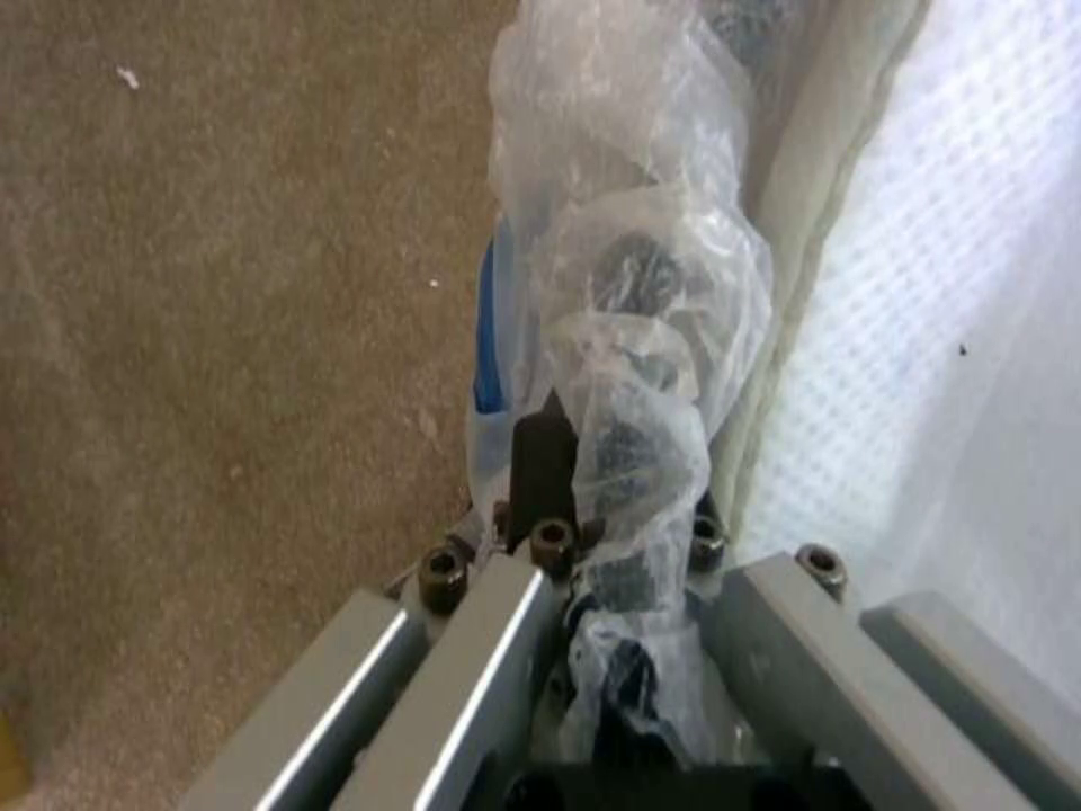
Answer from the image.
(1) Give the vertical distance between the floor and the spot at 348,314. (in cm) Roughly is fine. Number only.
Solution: 0
